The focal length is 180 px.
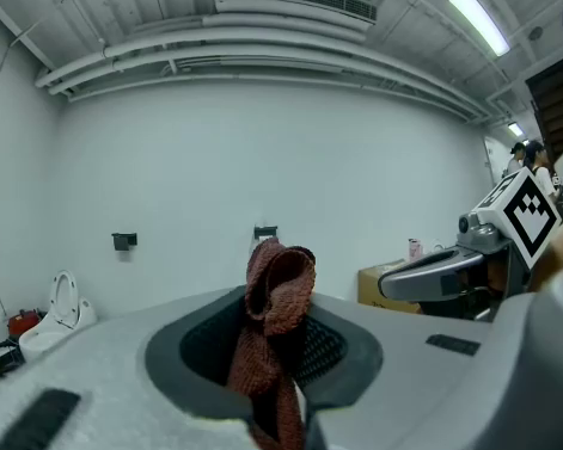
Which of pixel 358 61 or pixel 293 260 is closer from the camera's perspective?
pixel 293 260

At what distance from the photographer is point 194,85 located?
1.242m

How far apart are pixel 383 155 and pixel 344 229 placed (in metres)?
0.892

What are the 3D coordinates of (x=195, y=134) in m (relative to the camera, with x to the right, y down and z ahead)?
(-0.708, -0.750, 1.267)

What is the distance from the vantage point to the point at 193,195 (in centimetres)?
128.4

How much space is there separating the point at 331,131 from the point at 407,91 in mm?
1385

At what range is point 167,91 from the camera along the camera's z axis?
1.187 m

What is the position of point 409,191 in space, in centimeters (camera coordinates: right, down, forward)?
(139.2, -32.0, 175.9)

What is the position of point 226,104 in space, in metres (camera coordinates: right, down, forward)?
(-0.466, -1.059, 1.316)

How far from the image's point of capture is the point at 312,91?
1.500 meters

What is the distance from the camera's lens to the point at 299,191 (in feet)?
4.831

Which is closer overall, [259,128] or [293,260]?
[293,260]

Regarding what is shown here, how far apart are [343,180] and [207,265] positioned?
4.446 feet

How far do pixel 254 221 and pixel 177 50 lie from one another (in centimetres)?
156.1

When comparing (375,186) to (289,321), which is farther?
(375,186)

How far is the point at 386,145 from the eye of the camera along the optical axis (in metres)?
1.690

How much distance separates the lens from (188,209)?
1279 mm

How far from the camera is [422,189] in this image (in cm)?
181.1

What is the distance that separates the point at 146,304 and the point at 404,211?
8.403 feet

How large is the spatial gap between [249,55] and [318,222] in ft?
5.311

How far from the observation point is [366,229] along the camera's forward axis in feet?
5.326
